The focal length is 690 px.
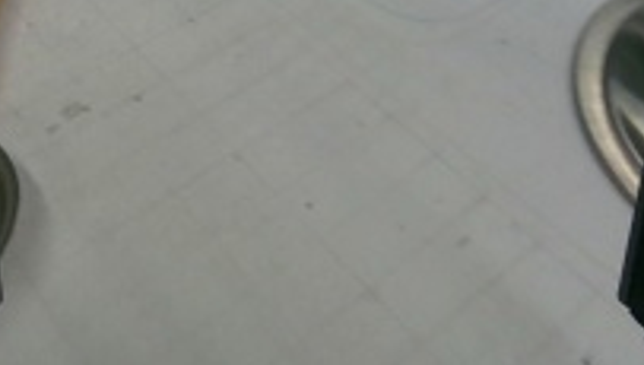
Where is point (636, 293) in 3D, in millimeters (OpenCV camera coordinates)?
(39, 14, 93)

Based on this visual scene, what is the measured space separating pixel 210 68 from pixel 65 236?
3.03 inches

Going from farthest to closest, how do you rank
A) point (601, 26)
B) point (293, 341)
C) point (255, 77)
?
1. point (601, 26)
2. point (255, 77)
3. point (293, 341)

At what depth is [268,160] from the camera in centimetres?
21.2

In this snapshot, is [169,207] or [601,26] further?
[601,26]

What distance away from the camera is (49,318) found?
17.7cm

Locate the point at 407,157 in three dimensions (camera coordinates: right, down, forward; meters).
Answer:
(0.025, -0.008, 0.216)

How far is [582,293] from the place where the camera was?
0.637 ft

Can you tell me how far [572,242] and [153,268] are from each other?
0.117 m

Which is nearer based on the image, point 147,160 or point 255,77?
point 147,160

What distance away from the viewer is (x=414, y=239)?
0.655 ft

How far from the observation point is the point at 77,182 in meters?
0.201

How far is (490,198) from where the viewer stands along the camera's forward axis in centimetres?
21.0

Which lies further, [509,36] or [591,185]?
[509,36]

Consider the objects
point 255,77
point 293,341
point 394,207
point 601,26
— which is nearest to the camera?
point 293,341

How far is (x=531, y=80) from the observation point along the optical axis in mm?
238

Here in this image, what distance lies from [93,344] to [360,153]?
0.096 m

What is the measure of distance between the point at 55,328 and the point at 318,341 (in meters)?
0.069

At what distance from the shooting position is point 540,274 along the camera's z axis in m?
0.196

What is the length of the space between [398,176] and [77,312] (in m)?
0.100

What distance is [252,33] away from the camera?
0.796 feet

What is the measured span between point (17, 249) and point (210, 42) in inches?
3.84

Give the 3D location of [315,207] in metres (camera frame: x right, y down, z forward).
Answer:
(-0.003, 0.007, 0.203)
